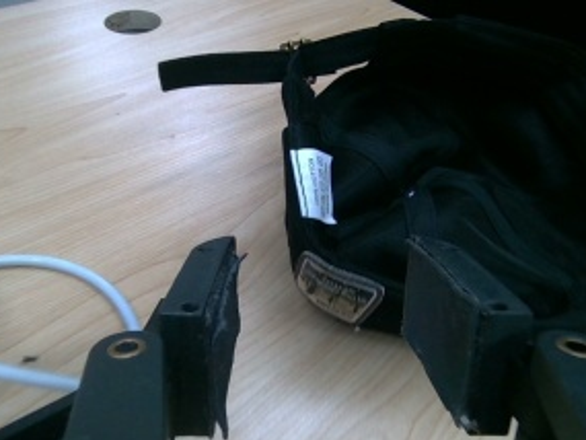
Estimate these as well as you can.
What's the actual width across the white sewn label, in mm?
13 mm
Distance of the white sewn label from the lens?
[a] 170 mm [b] 119 mm
[a] 170 mm
